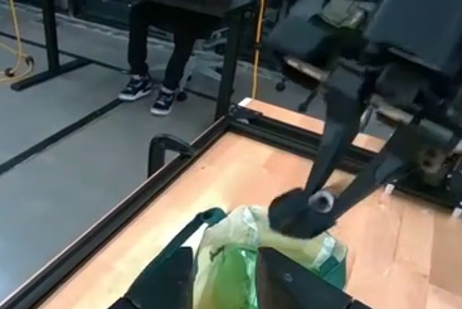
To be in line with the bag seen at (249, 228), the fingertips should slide 4.5 centimeters to the right.
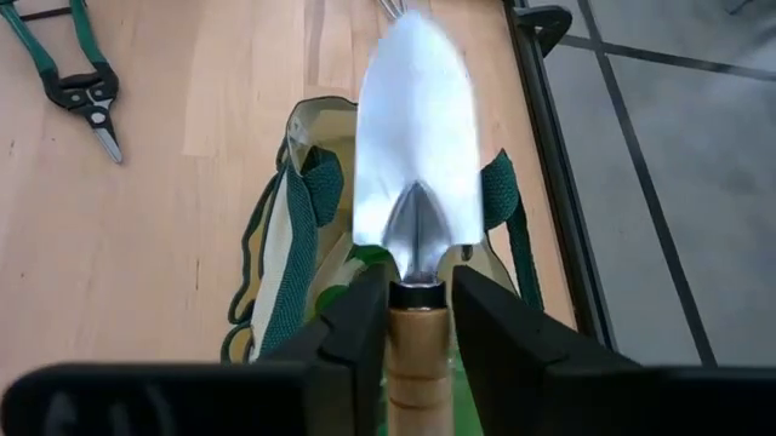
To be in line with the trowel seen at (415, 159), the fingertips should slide 0.3 centimeters to the left.
